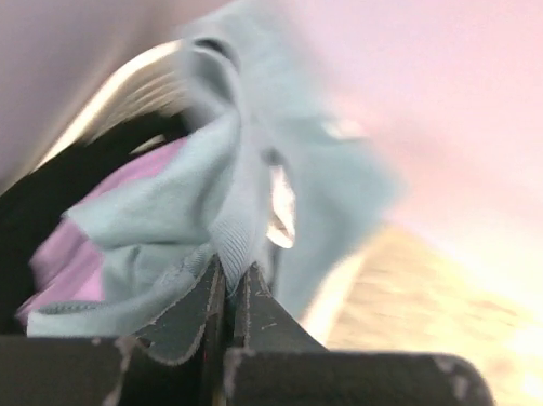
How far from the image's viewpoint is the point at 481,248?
41.3 cm

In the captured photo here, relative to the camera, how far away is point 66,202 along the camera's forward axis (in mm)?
307

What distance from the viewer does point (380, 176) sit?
1.104ft

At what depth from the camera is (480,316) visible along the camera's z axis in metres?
0.443

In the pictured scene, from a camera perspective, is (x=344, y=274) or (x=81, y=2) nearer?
(x=81, y=2)

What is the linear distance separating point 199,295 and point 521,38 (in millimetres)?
227

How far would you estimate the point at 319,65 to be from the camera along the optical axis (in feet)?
1.070

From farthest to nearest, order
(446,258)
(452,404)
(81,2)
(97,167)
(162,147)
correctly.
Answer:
(446,258) > (162,147) > (97,167) > (81,2) > (452,404)

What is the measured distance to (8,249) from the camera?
27.2cm

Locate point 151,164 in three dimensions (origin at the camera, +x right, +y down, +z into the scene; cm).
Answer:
(-10.0, -3.2, 35.1)

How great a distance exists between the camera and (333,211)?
0.335 metres

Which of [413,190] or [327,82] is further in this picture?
[413,190]

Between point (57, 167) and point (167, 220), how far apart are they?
17.7 centimetres

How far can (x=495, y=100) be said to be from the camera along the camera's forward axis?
0.892 feet

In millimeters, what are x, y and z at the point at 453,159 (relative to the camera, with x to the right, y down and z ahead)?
(141, -34, 335)

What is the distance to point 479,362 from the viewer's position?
42.9 cm

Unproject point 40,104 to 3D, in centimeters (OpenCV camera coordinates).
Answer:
(-15.2, -6.5, 27.3)

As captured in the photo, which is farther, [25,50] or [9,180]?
[9,180]

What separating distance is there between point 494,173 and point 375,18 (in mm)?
150

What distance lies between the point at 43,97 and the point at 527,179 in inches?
13.46

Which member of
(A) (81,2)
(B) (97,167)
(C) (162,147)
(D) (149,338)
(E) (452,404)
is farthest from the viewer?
(C) (162,147)

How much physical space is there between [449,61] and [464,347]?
0.299 metres

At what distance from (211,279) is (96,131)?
10.24 inches
